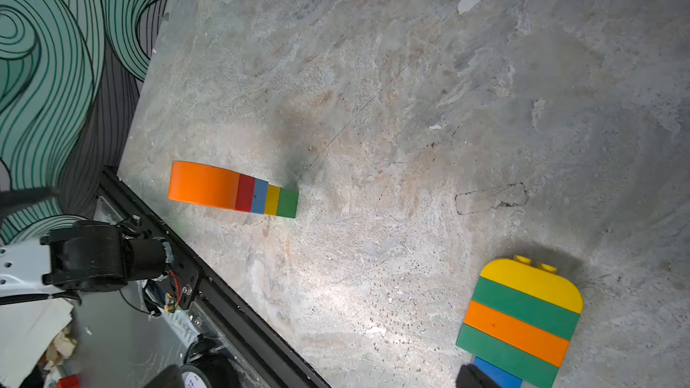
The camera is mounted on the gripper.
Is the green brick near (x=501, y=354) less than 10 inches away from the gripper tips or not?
yes
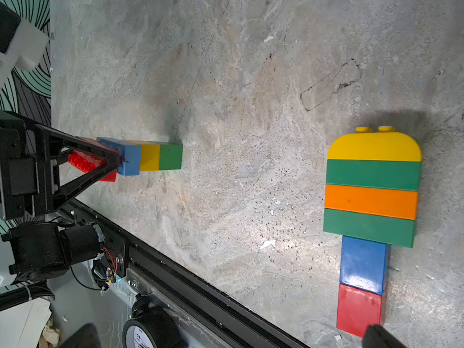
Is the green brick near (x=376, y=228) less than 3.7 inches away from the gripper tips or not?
no
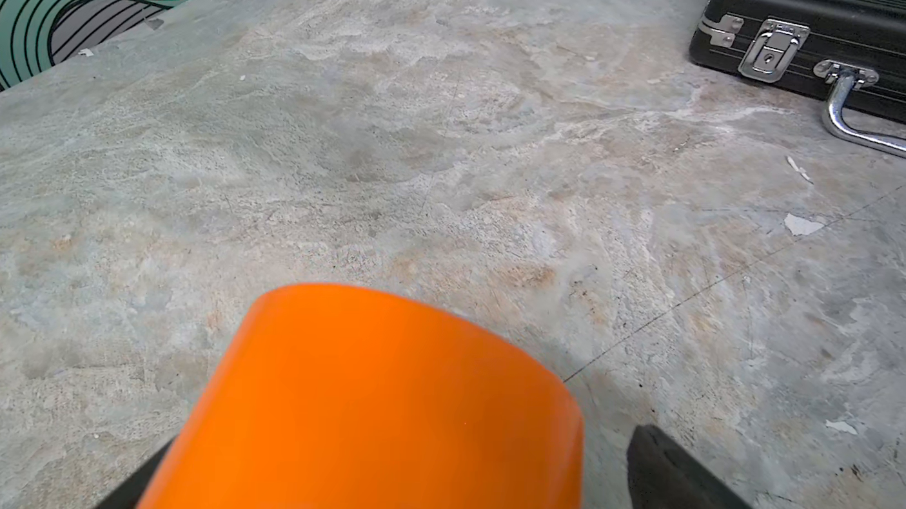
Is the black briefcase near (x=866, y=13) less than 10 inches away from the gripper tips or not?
no
